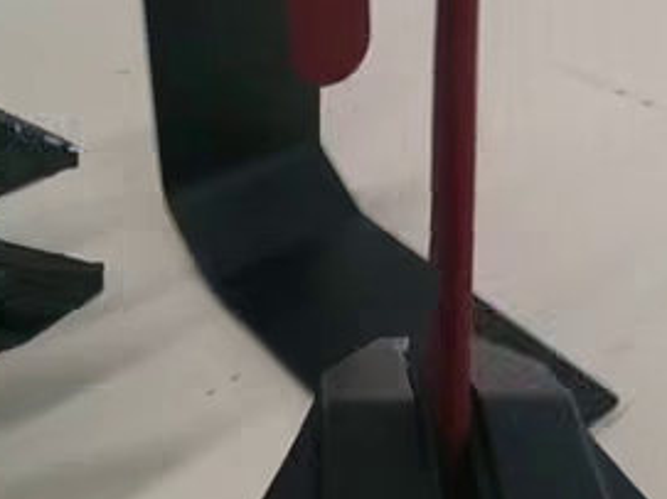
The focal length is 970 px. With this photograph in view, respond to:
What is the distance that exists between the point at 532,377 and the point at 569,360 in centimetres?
16.0

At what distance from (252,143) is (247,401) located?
0.069 meters

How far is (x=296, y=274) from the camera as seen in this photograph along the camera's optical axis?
251 millimetres

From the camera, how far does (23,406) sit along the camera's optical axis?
0.714ft

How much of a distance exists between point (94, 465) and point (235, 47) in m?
0.101

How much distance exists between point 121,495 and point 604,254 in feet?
0.470

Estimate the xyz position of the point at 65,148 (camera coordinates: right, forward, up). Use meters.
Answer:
(-0.065, 0.235, 0.025)

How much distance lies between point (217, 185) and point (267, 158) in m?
0.016

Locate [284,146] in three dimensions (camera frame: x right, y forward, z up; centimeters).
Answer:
(-1.3, 25.7, 2.7)

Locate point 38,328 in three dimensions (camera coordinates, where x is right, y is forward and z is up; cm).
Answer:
(-5.8, 19.0, -1.6)

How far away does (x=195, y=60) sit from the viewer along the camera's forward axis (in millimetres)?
225

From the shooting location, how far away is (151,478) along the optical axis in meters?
0.203

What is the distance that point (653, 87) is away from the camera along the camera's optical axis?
33.9 centimetres

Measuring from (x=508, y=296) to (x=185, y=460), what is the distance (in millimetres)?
94

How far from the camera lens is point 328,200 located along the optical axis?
10.53 inches

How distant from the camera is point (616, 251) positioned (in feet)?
0.871

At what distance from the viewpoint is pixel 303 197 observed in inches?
10.29

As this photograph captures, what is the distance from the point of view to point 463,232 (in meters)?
0.072
